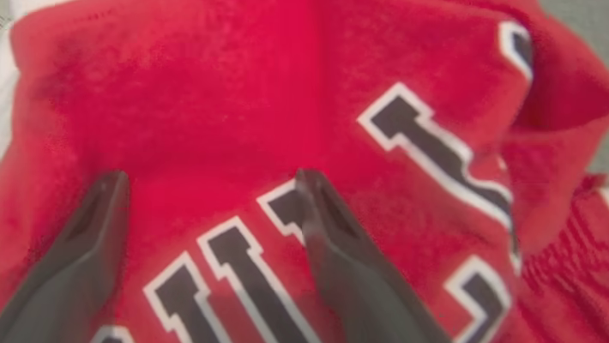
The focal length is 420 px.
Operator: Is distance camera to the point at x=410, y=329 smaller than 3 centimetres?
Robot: no
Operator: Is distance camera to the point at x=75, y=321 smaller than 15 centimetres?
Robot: yes
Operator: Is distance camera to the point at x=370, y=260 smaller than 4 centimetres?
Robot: no
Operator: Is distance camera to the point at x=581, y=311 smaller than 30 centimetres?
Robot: yes
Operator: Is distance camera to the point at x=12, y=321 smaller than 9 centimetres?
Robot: yes
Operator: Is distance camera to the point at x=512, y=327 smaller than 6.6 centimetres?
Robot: no
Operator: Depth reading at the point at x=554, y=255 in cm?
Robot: 10.8 centimetres.
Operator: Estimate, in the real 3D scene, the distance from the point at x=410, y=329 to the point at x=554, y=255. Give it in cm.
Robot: Around 5.8 centimetres.
